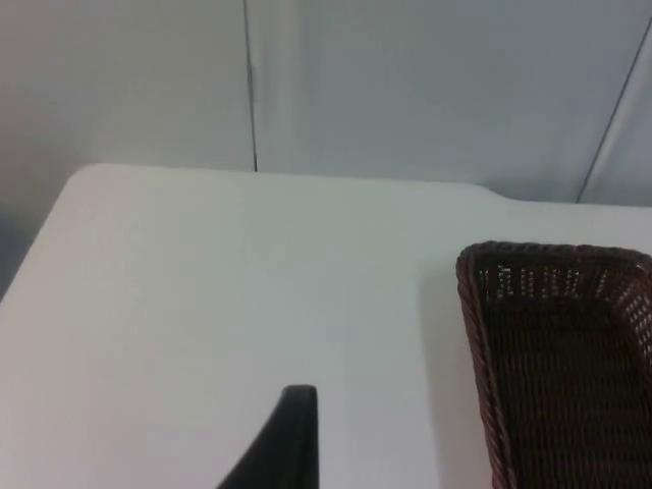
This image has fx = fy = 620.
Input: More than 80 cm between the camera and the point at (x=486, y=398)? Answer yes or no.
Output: No
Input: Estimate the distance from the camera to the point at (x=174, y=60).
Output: Around 65.6 cm
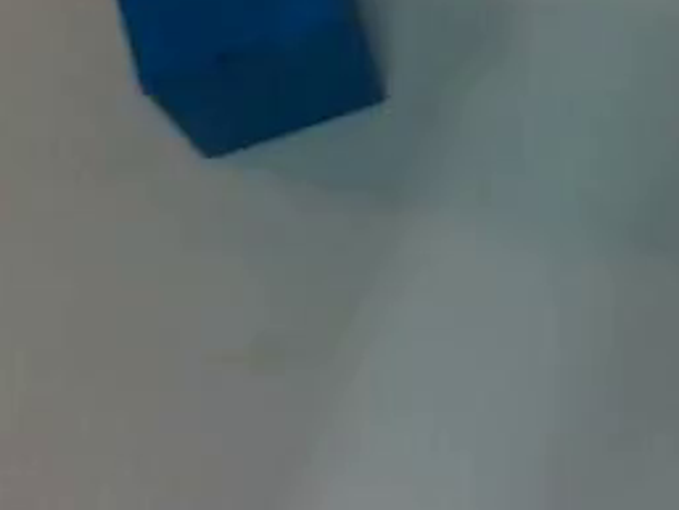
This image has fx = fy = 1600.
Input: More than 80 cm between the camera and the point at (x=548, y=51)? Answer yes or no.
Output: No
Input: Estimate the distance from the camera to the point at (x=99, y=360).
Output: Around 40.3 cm
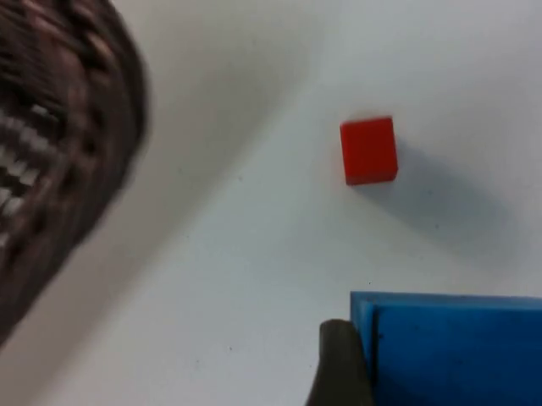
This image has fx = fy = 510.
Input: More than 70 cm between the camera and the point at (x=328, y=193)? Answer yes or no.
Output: No
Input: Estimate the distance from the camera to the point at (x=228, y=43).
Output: Around 32.7 cm
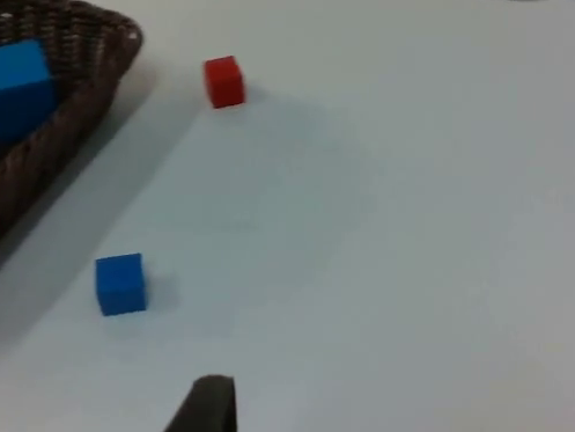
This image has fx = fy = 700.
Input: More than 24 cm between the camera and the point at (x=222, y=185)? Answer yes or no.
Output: Yes
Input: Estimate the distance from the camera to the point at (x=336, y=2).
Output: Around 70.9 cm
